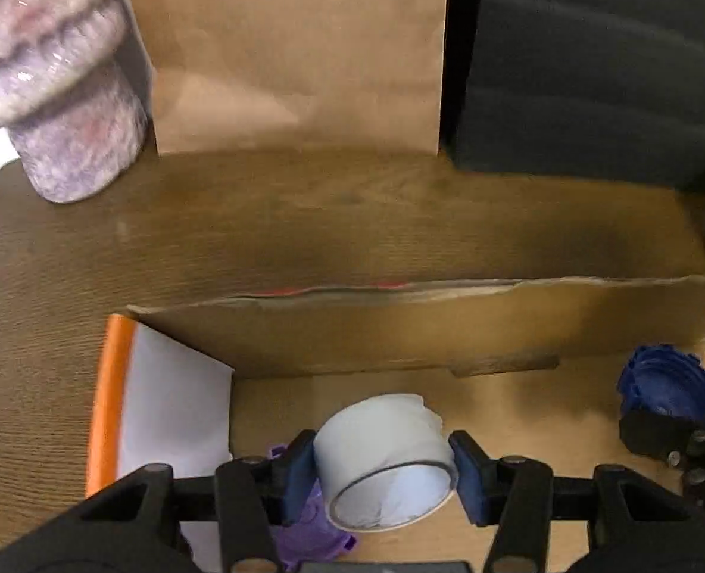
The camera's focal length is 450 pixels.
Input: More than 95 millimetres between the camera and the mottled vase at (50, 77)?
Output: yes
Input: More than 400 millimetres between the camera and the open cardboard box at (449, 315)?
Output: no
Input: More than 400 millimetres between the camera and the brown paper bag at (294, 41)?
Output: no
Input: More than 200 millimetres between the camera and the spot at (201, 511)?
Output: no
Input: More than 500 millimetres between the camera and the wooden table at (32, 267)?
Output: no
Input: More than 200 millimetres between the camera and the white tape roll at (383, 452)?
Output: no
